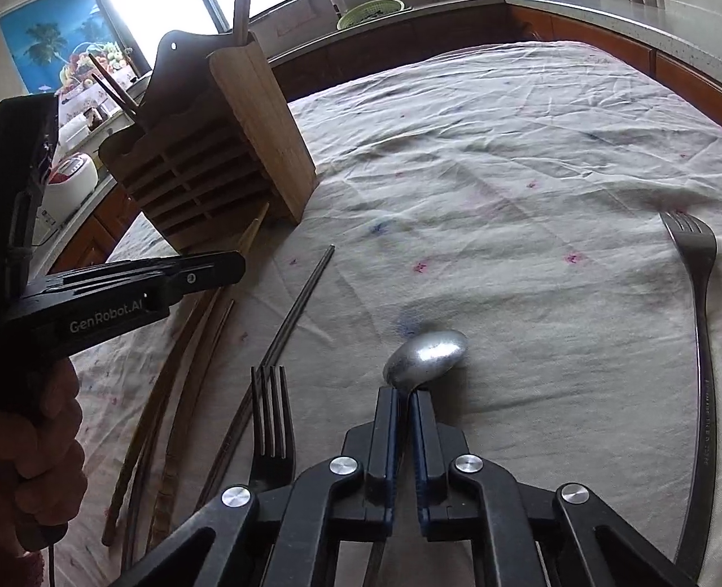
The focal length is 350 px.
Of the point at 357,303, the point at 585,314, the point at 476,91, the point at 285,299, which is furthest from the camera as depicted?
the point at 476,91

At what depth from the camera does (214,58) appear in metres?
0.163

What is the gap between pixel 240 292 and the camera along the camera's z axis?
0.221 meters

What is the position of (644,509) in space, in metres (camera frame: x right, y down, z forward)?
(0.088, 0.069, 0.066)

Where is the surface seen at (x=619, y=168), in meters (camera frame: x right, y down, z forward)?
(0.159, -0.082, 0.164)

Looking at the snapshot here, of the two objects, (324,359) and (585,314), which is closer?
(585,314)

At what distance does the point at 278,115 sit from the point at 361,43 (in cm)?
117.9

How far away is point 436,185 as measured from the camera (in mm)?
215

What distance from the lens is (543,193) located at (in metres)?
0.174

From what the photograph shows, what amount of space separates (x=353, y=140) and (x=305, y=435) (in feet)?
0.890

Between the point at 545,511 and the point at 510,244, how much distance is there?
130mm

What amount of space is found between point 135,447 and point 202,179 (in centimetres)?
18.7

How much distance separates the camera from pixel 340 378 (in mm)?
150

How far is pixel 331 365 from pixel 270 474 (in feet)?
0.187

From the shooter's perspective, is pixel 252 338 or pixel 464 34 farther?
pixel 464 34

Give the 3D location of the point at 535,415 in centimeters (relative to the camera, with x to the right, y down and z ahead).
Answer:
(6.1, 4.3, 10.5)

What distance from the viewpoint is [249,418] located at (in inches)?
6.09

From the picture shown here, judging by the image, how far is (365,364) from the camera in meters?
0.150

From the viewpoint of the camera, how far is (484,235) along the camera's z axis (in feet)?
0.563

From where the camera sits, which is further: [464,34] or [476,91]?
[464,34]

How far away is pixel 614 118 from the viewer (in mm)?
199

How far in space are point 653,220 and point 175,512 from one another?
0.954 ft

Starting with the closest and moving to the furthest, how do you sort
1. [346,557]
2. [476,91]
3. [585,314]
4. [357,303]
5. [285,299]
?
[346,557], [585,314], [357,303], [285,299], [476,91]
